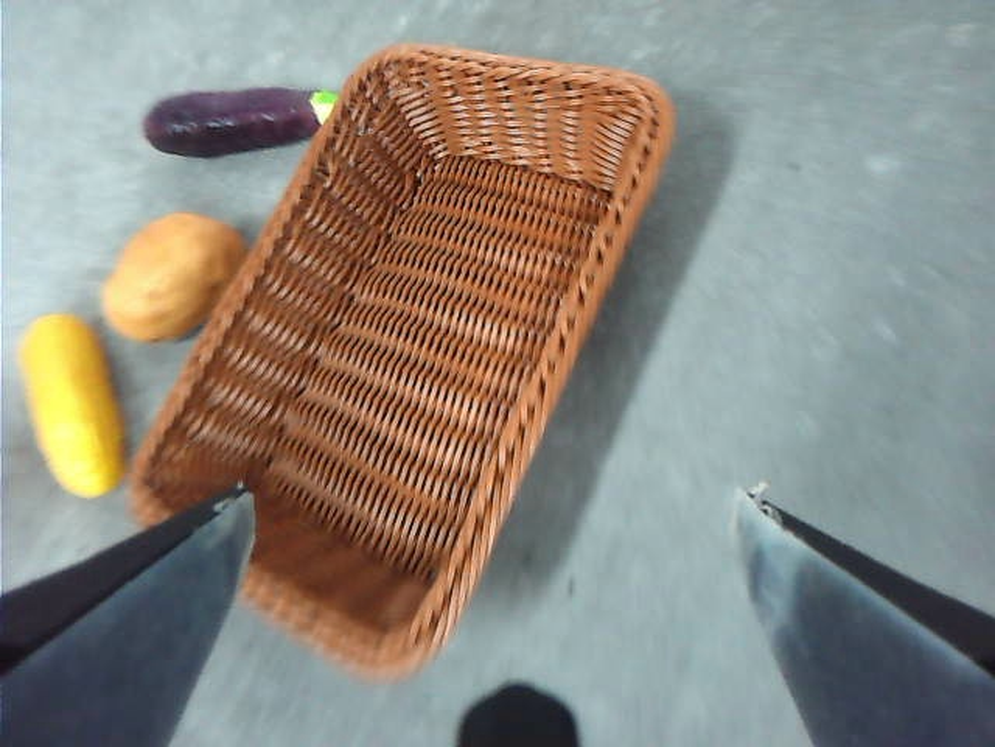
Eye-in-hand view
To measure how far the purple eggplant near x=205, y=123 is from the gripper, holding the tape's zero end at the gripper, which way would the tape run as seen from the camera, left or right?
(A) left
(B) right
(A)

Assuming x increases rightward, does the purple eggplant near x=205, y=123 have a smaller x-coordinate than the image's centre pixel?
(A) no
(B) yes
(B)

